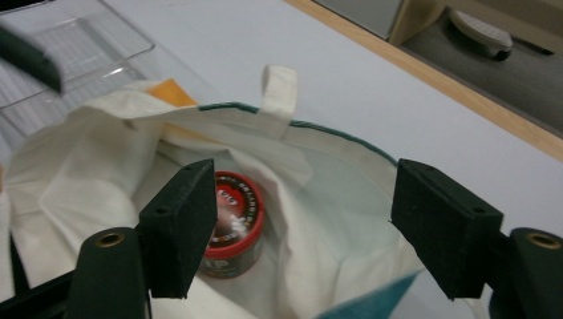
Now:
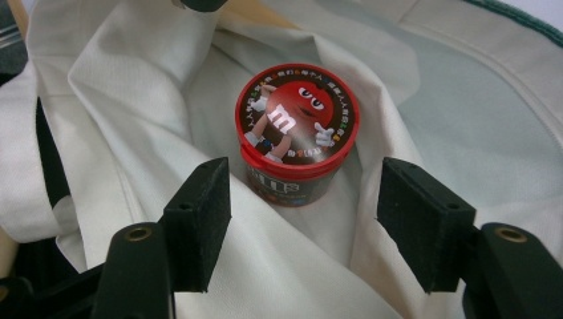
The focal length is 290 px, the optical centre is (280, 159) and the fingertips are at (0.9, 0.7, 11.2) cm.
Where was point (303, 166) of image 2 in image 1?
[225, 248]
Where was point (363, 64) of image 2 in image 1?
[264, 166]
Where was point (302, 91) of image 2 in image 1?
[221, 192]
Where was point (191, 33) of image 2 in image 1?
[139, 151]
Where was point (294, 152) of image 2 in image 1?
[217, 238]
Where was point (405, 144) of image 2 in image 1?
[298, 222]
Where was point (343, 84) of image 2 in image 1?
[250, 183]
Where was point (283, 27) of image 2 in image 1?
[207, 141]
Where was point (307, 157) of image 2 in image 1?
[228, 240]
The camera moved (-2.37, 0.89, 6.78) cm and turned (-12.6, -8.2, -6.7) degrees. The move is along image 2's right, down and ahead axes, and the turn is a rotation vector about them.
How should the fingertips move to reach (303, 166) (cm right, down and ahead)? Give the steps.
Match in image 1: (225, 248)
Lens distortion: small
Without the rotation = (225, 248) rotated by (12.6, 8.2, 6.7) degrees = (263, 177)
Parallax in x = 263 - 303 = -40 px
Pixels from centre = 263 - 280 = -17 px
Depth = (focal length * move right - pixels from centre * move ahead) / parallax = (290 * (-2.37) - (-17) * 6.78) / (-40) = (-687.3 - (-115.26)) / (-40) = -572.04 / (-40) = 14.3 cm
Right of the camera = (x - centre x) * depth / focal length = (303 - 280) * 14.3 / 290 = 1.1 cm
Down from the camera = (y - centre y) * depth / focal length = (166 - 159) * 14.3 / 290 = 0.3 cm
From the fingertips = (right, down, depth) - fingertips = (1.1, 0.3, 14.3) - (0.9, 0.7, 11.2) = (0.2, -0.4, 3.1) cm
Would closing now pinch that exact spot? no
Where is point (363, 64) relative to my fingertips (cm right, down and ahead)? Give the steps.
Match in image 1: (264, 166)
Lens distortion: small
Without the rotation = (264, 166) rotated by (12.6, 8.2, 6.7) degrees = (309, 102)
Parallax in x = 309 - 363 = -54 px
Pixels from centre = 309 - 280 = 29 px
Depth = (focal length * move right - pixels from centre * move ahead) / parallax = (290 * (-2.37) - 29 * 6.78) / (-54) = (-687.3 - 196.62) / (-54) = -883.92 / (-54) = 16.4 cm
Right of the camera = (x - centre x) * depth / focal length = (363 - 280) * 16.4 / 290 = 4.7 cm
Down from the camera = (y - centre y) * depth / focal length = (64 - 159) * 16.4 / 290 = -5.4 cm
From the fingertips = (right, down, depth) - fingertips = (4.7, -5.4, 16.4) - (0.9, 0.7, 11.2) = (3.8, -6.1, 5.2) cm
Would closing now pinch that exact spot? no
